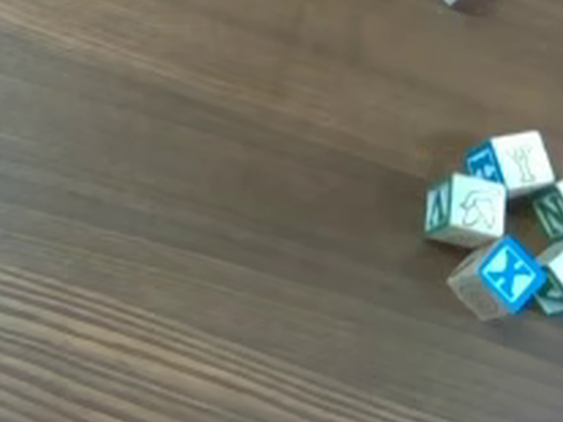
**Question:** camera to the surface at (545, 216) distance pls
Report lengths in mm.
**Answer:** 511

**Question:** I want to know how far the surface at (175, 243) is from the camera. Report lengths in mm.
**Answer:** 449

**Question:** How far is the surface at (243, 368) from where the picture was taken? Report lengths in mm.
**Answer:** 442

